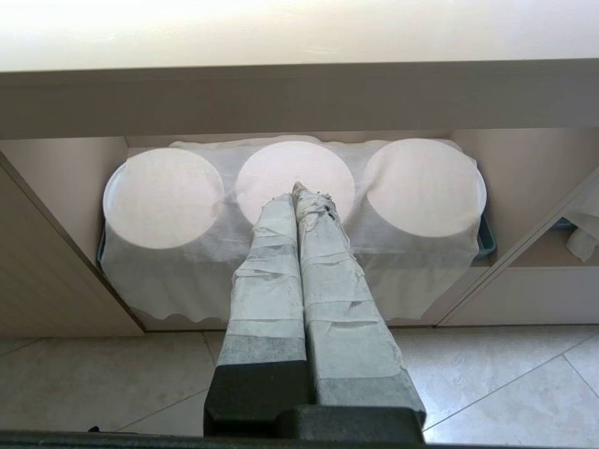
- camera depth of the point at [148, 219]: 76.9 cm
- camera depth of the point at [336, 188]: 82.9 cm
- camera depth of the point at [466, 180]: 85.7 cm
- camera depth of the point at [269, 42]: 39.8 cm
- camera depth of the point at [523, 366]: 116.6 cm
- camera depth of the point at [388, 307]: 96.1 cm
